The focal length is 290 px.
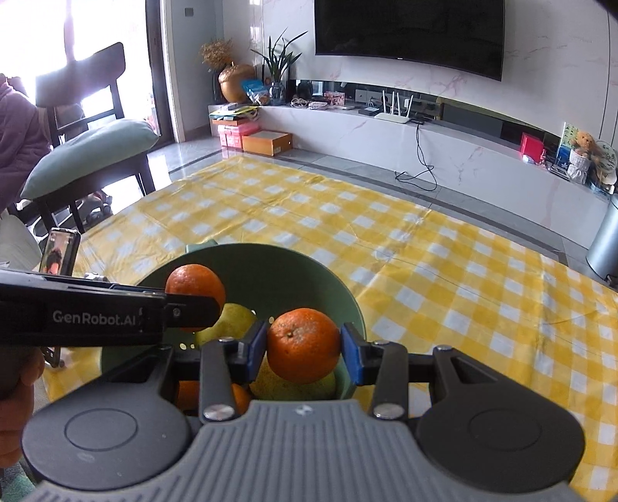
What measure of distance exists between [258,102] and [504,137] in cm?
176.6

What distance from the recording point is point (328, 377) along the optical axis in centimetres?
19.8

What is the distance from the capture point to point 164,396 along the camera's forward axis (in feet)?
0.203

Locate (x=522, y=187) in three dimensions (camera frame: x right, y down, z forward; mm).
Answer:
(1168, -389, 1193)

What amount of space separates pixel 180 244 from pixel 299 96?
205.4 centimetres

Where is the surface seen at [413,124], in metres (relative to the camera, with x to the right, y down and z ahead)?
(0.633, -0.791, 1.466)

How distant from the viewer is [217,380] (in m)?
0.071

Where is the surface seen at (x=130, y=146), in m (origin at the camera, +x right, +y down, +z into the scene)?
(-0.514, -0.336, 0.695)

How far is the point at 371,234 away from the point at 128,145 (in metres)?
0.738

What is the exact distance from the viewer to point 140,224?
457 millimetres

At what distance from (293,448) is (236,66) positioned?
251.6 centimetres

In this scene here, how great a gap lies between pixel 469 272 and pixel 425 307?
0.342 ft

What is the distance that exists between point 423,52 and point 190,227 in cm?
164.8

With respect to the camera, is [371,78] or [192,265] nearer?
[192,265]

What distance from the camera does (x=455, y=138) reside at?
1.322 metres

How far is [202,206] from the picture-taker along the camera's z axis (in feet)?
1.637

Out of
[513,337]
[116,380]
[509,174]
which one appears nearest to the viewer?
[116,380]

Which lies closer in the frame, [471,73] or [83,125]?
[83,125]

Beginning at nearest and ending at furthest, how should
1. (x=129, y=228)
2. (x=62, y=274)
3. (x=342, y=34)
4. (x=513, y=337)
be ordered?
(x=62, y=274) → (x=513, y=337) → (x=129, y=228) → (x=342, y=34)

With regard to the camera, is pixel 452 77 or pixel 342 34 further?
pixel 342 34

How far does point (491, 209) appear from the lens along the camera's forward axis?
132.4 cm

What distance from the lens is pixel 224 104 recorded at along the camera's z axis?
2.172 metres

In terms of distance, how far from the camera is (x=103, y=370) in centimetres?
15.8
